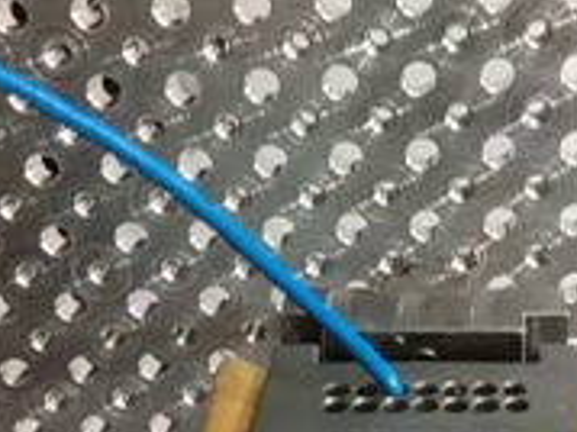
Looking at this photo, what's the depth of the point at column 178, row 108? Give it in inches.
Close to 10.0 inches.

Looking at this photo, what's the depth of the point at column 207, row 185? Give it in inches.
Close to 10.3 inches.

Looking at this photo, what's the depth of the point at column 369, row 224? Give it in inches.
Close to 10.2 inches.

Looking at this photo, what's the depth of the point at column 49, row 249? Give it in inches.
Close to 10.8 inches.

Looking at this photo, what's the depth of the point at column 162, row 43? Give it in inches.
Close to 9.8 inches.

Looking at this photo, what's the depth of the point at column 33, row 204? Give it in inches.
Close to 10.6 inches.

